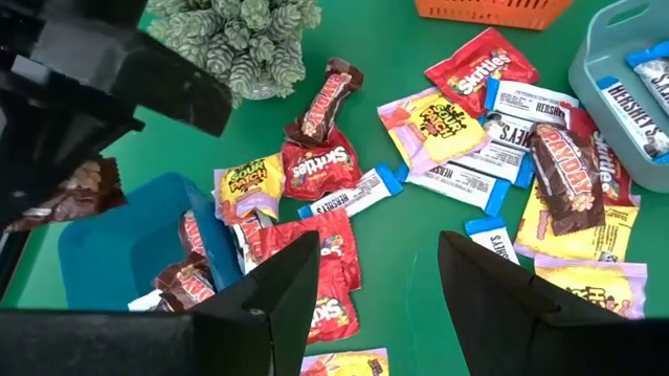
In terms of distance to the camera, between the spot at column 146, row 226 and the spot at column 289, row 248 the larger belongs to the spot at column 146, row 226.
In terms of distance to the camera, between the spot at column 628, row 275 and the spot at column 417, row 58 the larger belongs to the spot at column 417, row 58.
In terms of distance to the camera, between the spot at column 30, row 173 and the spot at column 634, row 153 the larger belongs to the spot at column 634, row 153.
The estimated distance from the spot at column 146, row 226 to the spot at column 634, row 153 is 0.433 m.
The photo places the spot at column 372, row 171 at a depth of 0.316 m.
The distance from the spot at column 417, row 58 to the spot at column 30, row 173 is 0.323 m.
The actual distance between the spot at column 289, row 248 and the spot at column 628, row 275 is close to 0.284 m.
